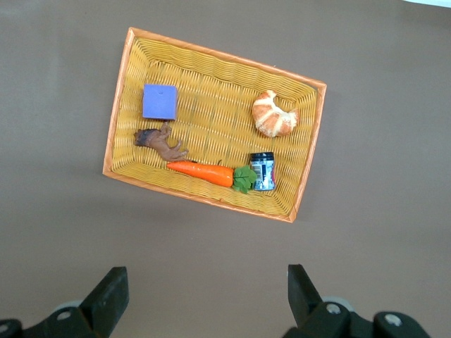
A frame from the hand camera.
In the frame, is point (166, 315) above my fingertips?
No.
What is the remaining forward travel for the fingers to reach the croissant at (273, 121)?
402 millimetres.
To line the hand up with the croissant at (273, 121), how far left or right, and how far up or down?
Move 107 millimetres to the right and 112 millimetres up.
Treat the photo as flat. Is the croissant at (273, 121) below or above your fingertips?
The croissant at (273, 121) appears above the fingertips in the photo.
